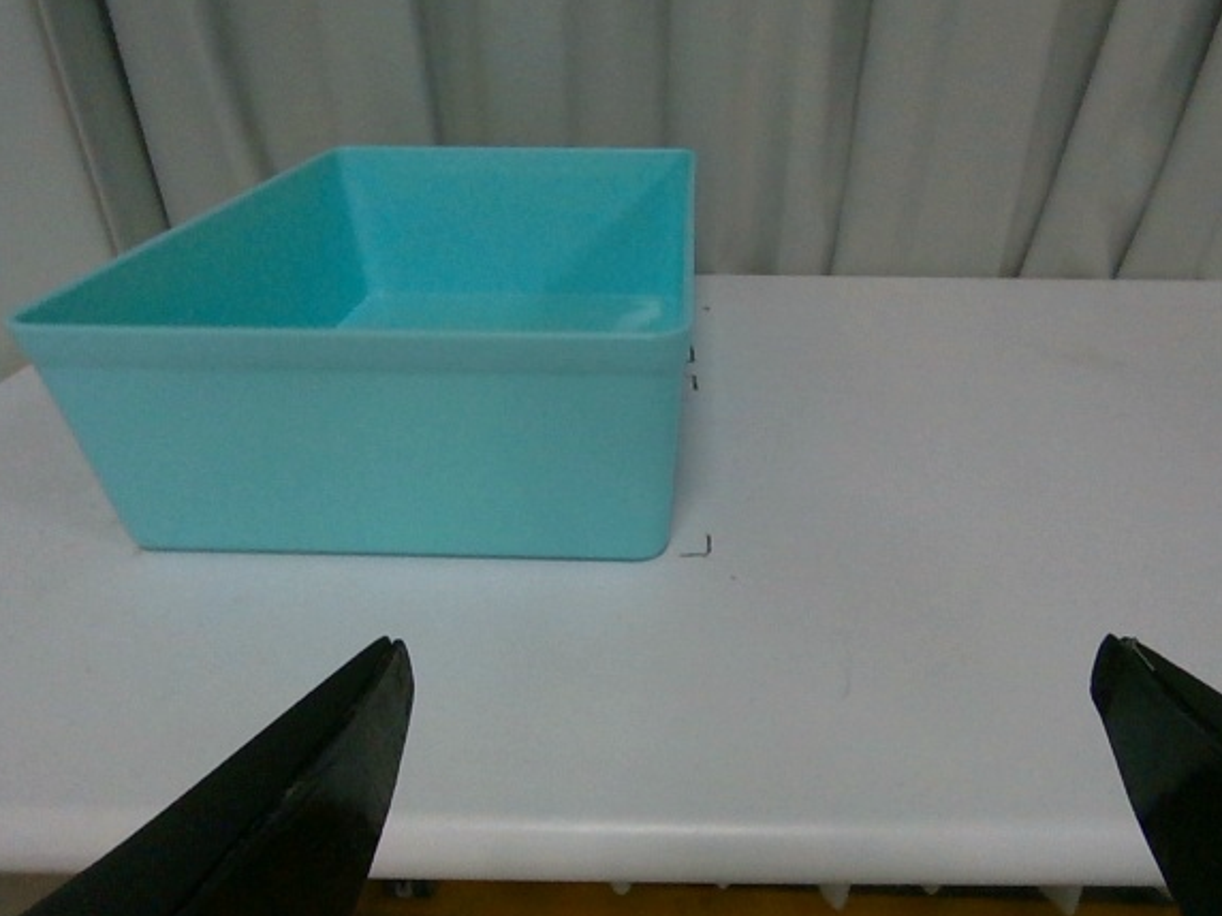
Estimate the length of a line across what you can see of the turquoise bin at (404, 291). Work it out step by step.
Actual size ≈ 24.5 cm
Edge pixels: (24, 348), (686, 354)
Apparent size = √((686 - 24)² + (354 - 348)²) = 662 px
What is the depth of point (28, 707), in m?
0.301
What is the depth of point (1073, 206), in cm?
60.7
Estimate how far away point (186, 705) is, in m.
0.303
